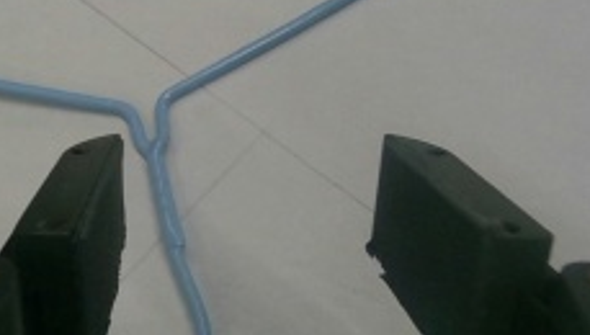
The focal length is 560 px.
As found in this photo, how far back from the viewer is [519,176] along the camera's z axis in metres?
0.180

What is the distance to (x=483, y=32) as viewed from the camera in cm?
20.1

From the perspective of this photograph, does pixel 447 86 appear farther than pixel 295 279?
Yes

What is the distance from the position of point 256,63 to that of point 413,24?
0.184 feet

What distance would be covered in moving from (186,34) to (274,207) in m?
0.073

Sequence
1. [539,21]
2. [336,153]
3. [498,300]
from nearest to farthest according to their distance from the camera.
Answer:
[498,300]
[336,153]
[539,21]

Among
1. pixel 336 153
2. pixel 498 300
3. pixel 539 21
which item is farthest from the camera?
pixel 539 21

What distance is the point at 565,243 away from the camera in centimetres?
17.2

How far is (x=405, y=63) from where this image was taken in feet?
0.641

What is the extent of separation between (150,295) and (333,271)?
5.3cm

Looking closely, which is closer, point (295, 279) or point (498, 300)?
point (498, 300)

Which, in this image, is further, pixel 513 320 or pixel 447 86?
pixel 447 86

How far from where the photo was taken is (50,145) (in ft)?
0.583

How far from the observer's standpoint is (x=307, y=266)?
166 millimetres

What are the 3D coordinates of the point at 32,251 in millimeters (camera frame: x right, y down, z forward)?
(-32, 10, 65)

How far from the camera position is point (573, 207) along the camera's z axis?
17.7 cm

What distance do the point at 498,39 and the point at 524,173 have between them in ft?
0.160

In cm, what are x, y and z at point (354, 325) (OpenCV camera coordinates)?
(1.5, 4.3, 16.0)

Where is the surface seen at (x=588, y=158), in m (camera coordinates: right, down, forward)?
(0.086, -0.003, 0.184)

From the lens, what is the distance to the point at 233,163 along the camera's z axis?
178 millimetres

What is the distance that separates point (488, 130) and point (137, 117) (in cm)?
11.2

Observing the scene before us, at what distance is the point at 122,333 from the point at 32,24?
0.398ft

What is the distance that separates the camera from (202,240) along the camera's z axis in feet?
0.550
